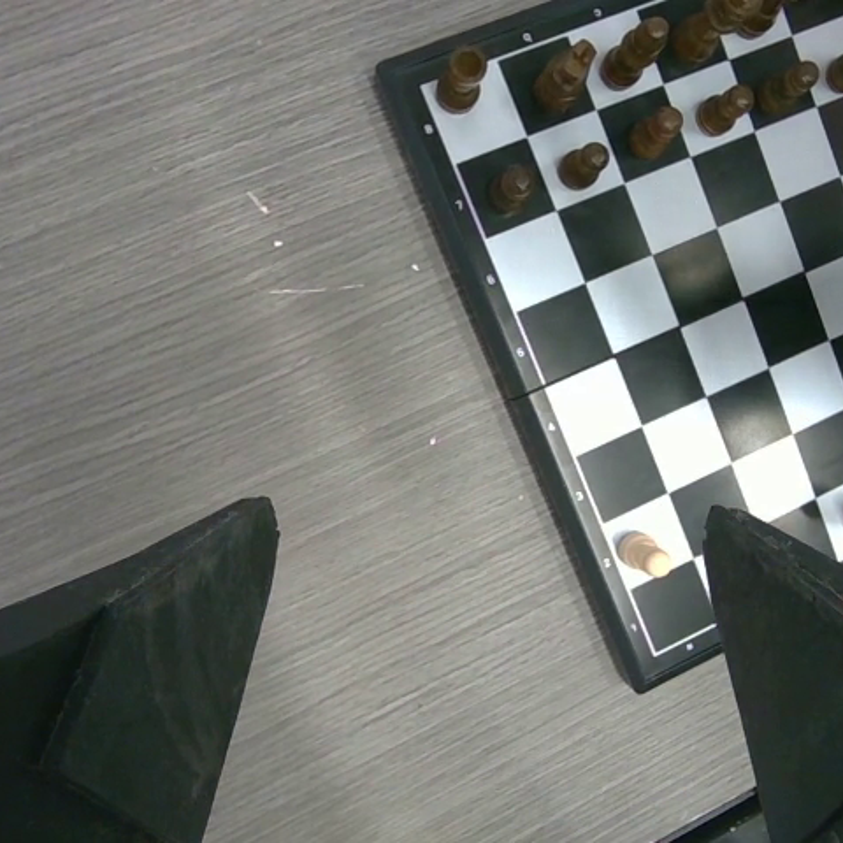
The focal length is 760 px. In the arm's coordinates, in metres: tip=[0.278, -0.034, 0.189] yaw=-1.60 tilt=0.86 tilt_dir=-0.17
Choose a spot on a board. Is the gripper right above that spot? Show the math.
Board: at (750, 308)
Where the gripper would land: (421, 455)
Gap right in the picture ≈ 0.140 m
Gap up in the picture ≈ 0.064 m
Picture right, in the arm's axes = (cos(yaw), sin(yaw)) = (cos(-1.60), sin(-1.60)) = (-0.029, -1.000)
Picture up, in the arm's axes = (-sin(yaw), cos(yaw)) = (1.000, -0.029)
Move = gap right × picture right + gap up × picture up = 0.140 × (-0.029, -1.000) + 0.064 × (1.000, -0.029) = (0.060, -0.142) m
New position = tip + move = (0.278, -0.034) + (0.060, -0.142) = (0.338, -0.176) m
Length of the move = √(0.060² + (-0.142)²) = 0.154 m
Lined up (within 0.02 m)? 0.154 ≥ 0.02, so no
